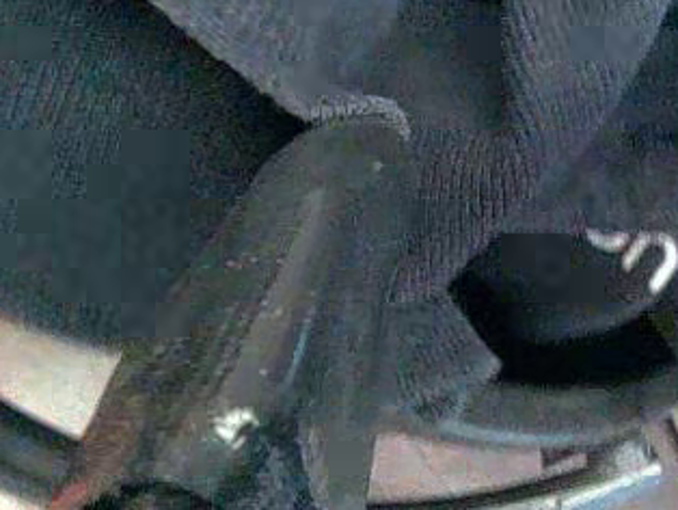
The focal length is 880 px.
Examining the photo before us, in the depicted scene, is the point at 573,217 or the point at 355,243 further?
the point at 573,217

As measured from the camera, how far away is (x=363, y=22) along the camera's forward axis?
10.5 cm

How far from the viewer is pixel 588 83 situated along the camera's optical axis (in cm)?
10.8

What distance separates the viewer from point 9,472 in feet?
0.552

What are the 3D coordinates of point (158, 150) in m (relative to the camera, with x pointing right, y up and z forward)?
(-0.020, 0.012, 0.103)

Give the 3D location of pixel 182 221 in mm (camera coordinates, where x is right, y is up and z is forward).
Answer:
(-18, 4, 106)

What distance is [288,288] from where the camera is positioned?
6.7 cm

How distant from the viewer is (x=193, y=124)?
103mm

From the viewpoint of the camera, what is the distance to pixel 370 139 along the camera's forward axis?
8.5cm

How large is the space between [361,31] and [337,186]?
36mm

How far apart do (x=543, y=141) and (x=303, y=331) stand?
0.187ft

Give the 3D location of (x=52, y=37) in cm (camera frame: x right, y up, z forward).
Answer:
(-3.0, 2.3, 9.5)

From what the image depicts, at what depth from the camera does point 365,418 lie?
7.4 cm

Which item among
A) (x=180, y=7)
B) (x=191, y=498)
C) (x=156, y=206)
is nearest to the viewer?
(x=191, y=498)

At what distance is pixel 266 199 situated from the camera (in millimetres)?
75

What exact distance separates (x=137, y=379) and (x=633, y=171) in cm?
8.0

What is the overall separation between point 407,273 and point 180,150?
1.26 inches

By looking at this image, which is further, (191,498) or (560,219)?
(560,219)

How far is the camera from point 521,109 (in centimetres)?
10.9

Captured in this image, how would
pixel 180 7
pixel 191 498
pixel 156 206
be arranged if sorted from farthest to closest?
pixel 156 206
pixel 180 7
pixel 191 498

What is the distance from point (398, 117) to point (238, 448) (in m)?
0.051

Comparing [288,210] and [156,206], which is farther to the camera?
[156,206]

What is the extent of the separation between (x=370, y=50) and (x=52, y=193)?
4.0 centimetres
